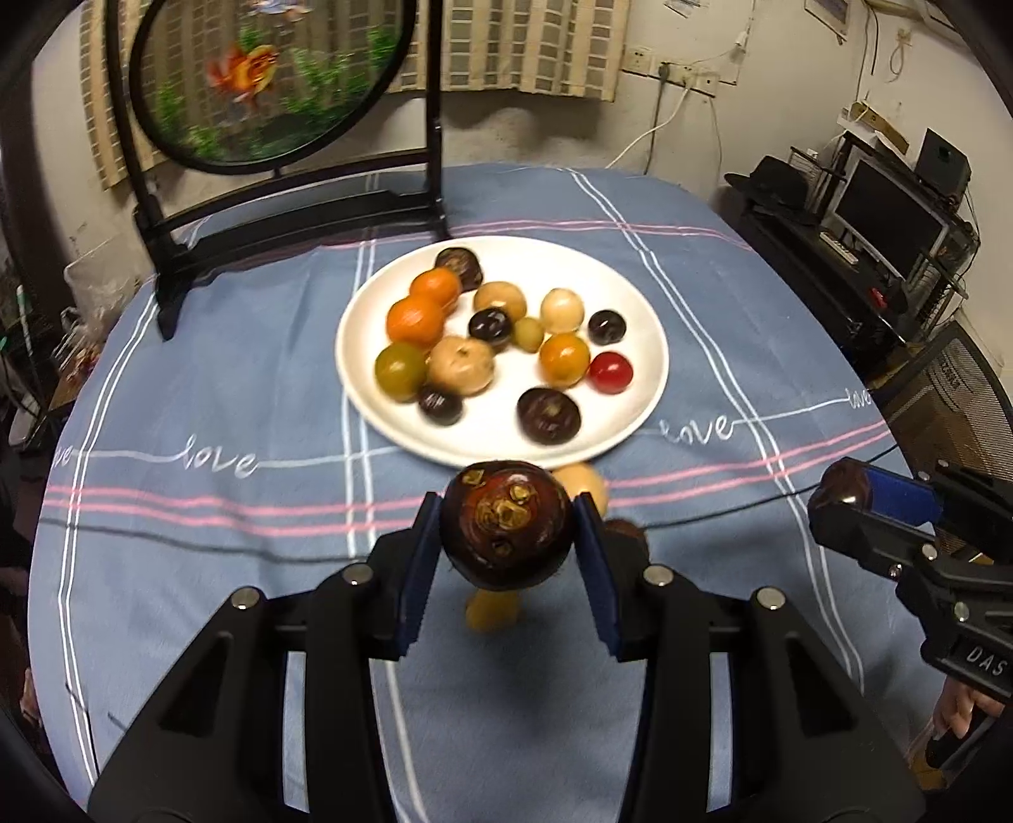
(1) In a copy of this image mirrored top-to-bottom, is the dark brown fruit at column 455, row 258 to the left or right of the red tomato at column 610, row 373?
(a) left (b) right
Solution: a
(2) In image terms, which way, left or right, should the gripper shift to go from the dark brown fruit at column 455, row 258 over to the red tomato at column 610, row 373?
(a) left (b) right
Solution: b
